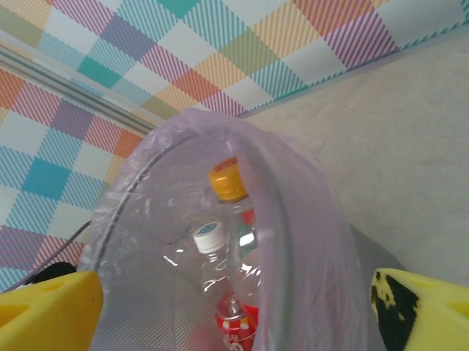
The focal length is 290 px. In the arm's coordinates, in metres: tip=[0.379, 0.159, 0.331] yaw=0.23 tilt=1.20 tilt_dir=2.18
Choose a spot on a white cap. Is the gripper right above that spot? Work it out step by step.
White cap: pixel (210, 237)
Where the gripper would land: (463, 340)
Gap right in the image ≈ -0.120 m
Gap up in the image ≈ 0.077 m
Image right, in the arm's axes = (cos(yaw), sin(yaw)) = (cos(0.23), sin(0.23)) = (0.974, 0.228)
Image up, in the arm's axes = (-sin(yaw), cos(yaw)) = (-0.228, 0.974)
Move = gap right × image right + gap up × image up = -0.120 × (0.974, 0.228) + 0.077 × (-0.228, 0.974) = (-0.134, 0.048) m
New position = tip + move = (0.379, 0.159) + (-0.134, 0.048) = (0.245, 0.207) m
Distance to move = √((-0.134)² + 0.048²) = 0.142 m
Lined up (within 0.02 m)? 0.142 ≥ 0.02, so no
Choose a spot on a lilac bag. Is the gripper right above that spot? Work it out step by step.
Lilac bag: pixel (313, 299)
Where the gripper would land: (463, 340)
Gap right in the image ≈ -0.008 m
Gap up in the image ≈ 0.005 m
Image right, in the arm's axes = (cos(yaw), sin(yaw)) = (cos(0.23), sin(0.23)) = (0.974, 0.228)
Image up, in the arm's axes = (-sin(yaw), cos(yaw)) = (-0.228, 0.974)
Move = gap right × image right + gap up × image up = -0.008 × (0.974, 0.228) + 0.005 × (-0.228, 0.974) = (-0.009, 0.003) m
New position = tip + move = (0.379, 0.159) + (-0.009, 0.003) = (0.370, 0.162) m
Distance to move = √((-0.009)² + 0.003²) = 0.009 m
Lined up (within 0.02 m)? 0.009 < 0.02, so yes
